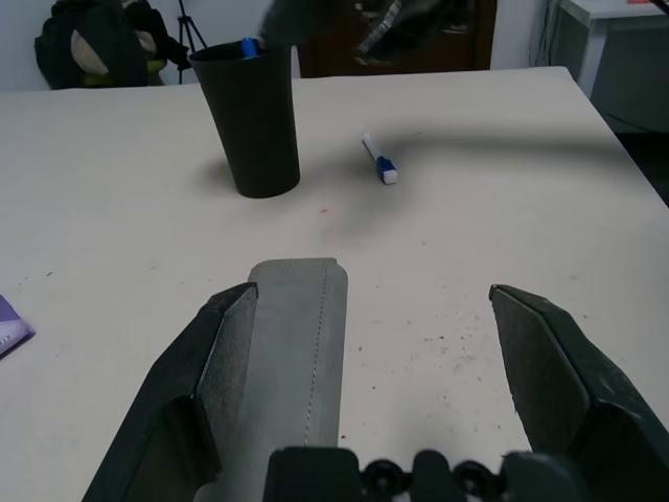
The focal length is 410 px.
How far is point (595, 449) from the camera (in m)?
0.078
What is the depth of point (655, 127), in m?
1.658
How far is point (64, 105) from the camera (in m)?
0.720
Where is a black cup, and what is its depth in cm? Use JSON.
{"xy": [251, 116], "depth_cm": 32.6}
